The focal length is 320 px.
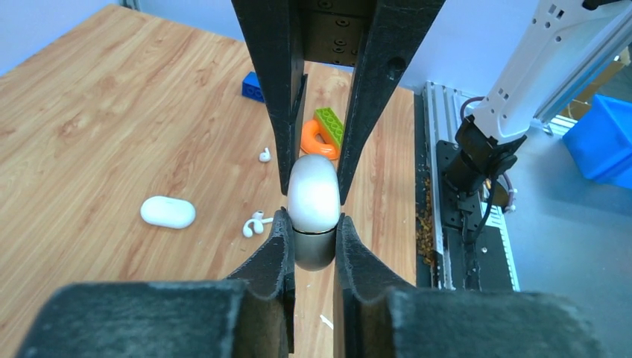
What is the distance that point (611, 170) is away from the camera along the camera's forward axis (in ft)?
2.08

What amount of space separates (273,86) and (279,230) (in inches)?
2.35

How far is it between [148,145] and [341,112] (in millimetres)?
349

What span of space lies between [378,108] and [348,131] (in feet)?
0.06

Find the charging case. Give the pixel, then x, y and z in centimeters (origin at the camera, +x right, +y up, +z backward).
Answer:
(313,198), at (-0.3, -0.6, -12.7)

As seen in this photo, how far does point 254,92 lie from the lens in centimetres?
59.6

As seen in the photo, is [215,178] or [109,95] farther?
[109,95]

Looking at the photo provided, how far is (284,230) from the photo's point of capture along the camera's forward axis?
0.393ft

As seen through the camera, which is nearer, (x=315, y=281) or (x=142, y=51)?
(x=315, y=281)

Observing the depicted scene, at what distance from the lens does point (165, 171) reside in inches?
18.63

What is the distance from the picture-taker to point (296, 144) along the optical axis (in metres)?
0.16

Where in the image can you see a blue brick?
(250, 86)

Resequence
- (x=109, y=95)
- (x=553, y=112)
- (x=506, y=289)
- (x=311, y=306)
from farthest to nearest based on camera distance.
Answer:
(x=553, y=112)
(x=109, y=95)
(x=506, y=289)
(x=311, y=306)

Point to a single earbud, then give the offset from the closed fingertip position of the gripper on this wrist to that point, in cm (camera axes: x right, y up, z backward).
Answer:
(264, 155), offset (-9.1, 6.0, -37.1)

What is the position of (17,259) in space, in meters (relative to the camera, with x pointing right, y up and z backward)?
(-0.345, -0.088, -0.362)

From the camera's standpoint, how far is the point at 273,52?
0.404 ft

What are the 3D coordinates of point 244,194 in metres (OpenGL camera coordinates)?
(-0.114, -0.018, -0.479)

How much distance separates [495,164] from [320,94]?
35.7 centimetres

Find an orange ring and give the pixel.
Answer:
[317,145]

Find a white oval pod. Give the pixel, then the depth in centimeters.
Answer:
[168,212], 41.0 centimeters

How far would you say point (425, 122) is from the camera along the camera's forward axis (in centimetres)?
70.6

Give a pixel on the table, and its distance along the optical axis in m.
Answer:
[112, 112], 0.519 m

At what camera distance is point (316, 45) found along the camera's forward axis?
16.4cm
